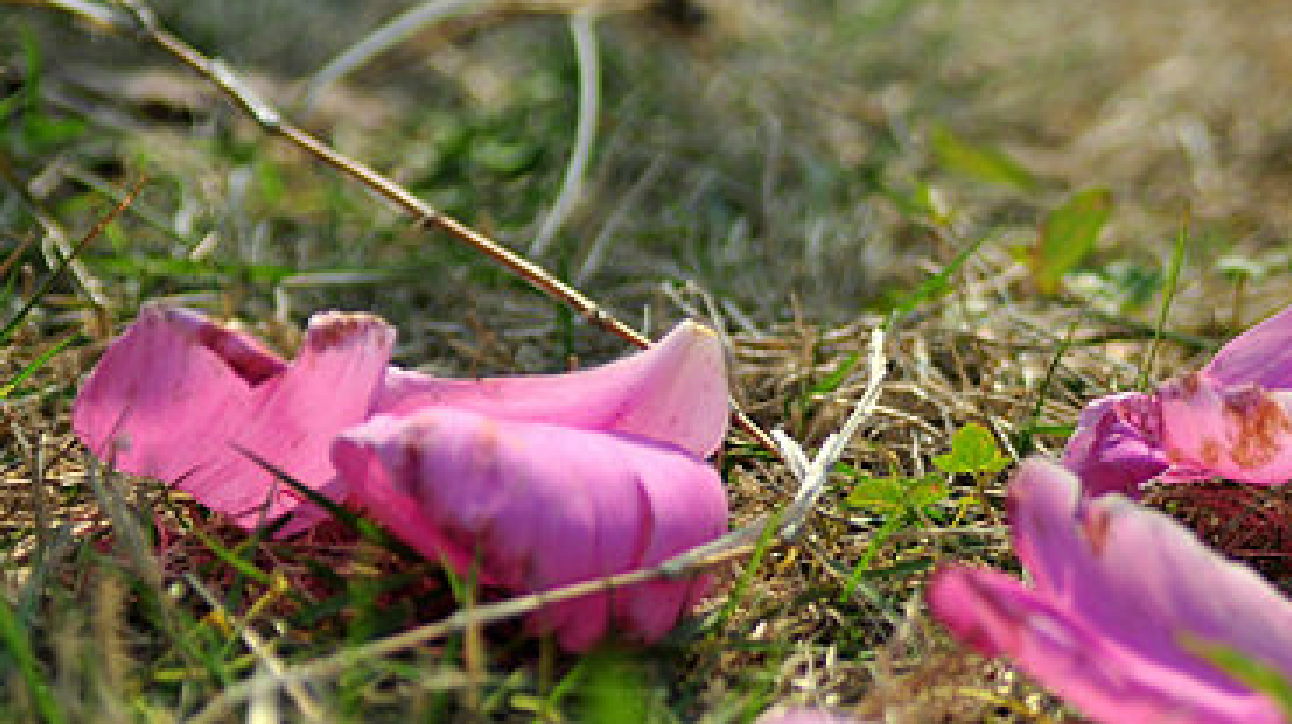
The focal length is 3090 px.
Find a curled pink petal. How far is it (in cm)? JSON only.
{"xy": [1174, 638], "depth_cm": 31.1}
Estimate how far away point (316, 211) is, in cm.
41.8
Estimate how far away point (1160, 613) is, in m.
0.312
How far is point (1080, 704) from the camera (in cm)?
31.2
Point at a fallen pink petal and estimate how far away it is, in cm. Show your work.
Pixel: (344, 382)
Opposite edges: (71, 417), (723, 389)
Size in pixels = sqrt((723 - 71)**2 + (417 - 389)**2) = 653 px
Real size ~ 7.1 cm
Distance from the camera = focal length * real size / size in pixels = 3090 * 7.1 / 653 = 33.6 cm
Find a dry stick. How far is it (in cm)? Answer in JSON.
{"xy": [257, 110], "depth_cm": 38.3}
